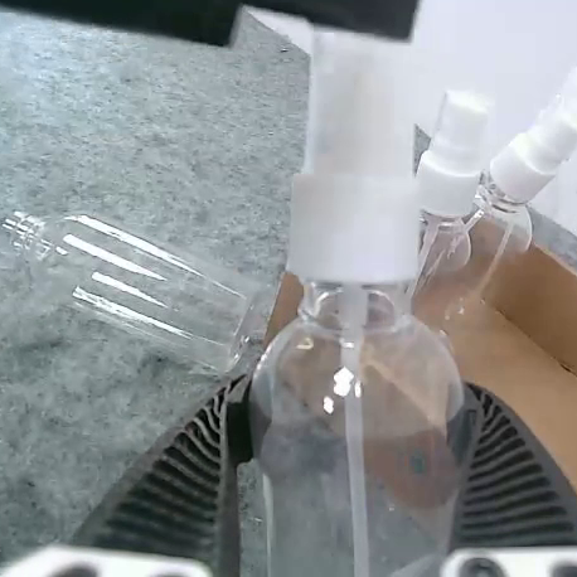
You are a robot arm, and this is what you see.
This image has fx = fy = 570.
how big is the bottle at (159,294) lengthwise
[A] 0.581 m
[B] 0.217 m
[C] 0.355 m
[D] 0.133 m
[D]

